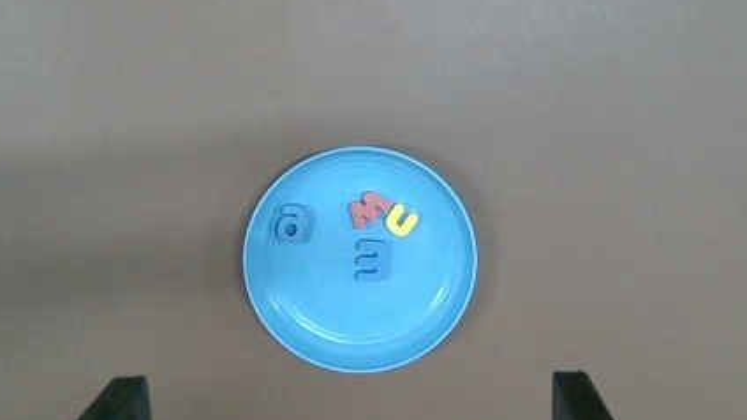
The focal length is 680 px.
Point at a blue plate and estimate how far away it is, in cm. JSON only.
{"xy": [362, 246], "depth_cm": 59.2}
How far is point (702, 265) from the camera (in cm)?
60.4
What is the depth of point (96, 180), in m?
0.59
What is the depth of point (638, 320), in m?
0.61
